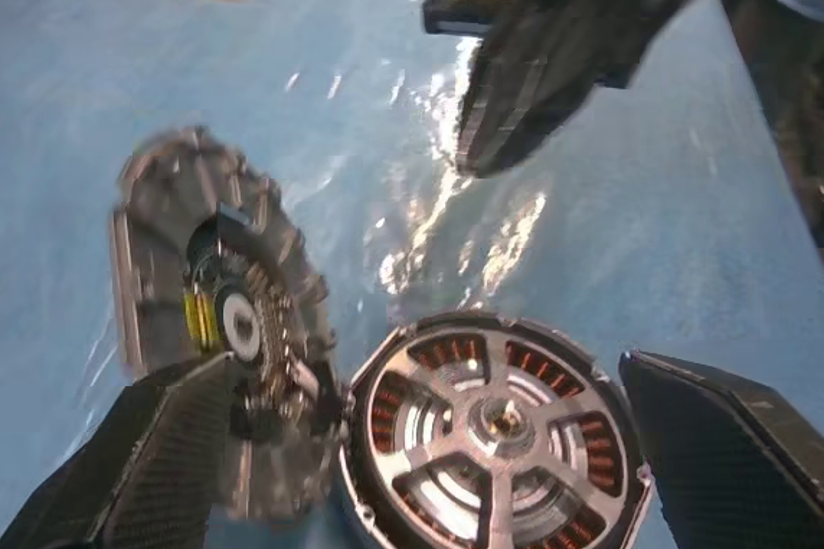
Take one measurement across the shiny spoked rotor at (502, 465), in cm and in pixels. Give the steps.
Actual size ~ 8.7 cm
Opposite edges: (351, 441), (647, 488)
Size in pixels = sqrt((647 - 351)**2 + (488 - 441)**2) = 300 px
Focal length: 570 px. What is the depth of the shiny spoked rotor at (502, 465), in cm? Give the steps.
Depth = focal length * actual size / size in pixels = 570 * 8.7 / 300 = 16.5 cm
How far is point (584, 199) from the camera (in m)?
0.283
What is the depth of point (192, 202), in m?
0.123
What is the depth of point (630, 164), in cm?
30.3
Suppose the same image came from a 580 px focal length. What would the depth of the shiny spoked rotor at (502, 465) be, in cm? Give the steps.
Depth = focal length * actual size / size in pixels = 580 * 8.7 / 300 = 16.8 cm
